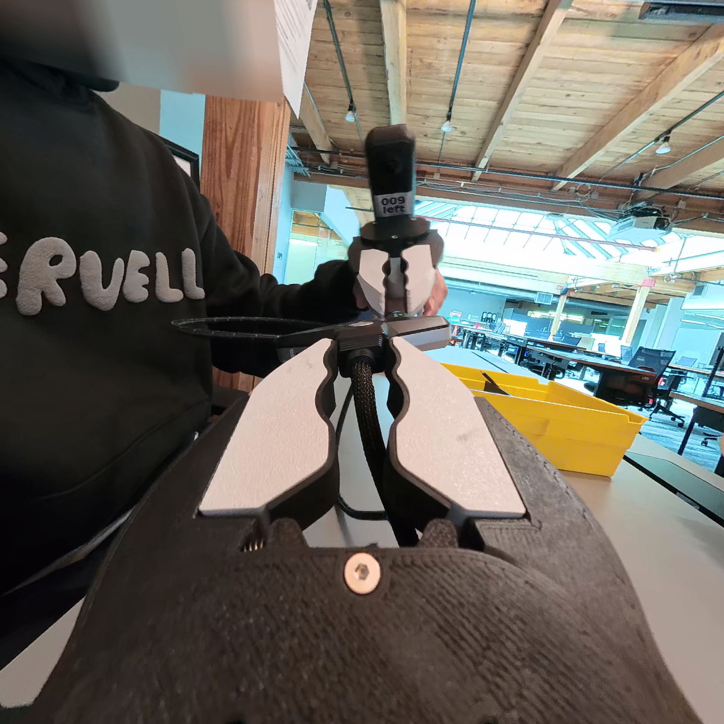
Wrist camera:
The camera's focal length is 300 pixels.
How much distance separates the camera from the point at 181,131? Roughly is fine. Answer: Looks like 2.95 meters.
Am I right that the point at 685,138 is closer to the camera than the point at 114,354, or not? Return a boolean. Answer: False
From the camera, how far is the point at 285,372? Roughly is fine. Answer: The camera is 0.10 meters from the point at 285,372.
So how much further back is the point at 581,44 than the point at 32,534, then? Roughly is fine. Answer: I'd say 2.45 meters.
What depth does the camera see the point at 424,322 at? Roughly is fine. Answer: Depth: 0.17 meters.
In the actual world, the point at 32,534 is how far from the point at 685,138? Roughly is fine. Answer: Best guess: 5.82 meters.
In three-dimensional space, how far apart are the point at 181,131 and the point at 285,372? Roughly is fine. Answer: Roughly 4.01 meters.
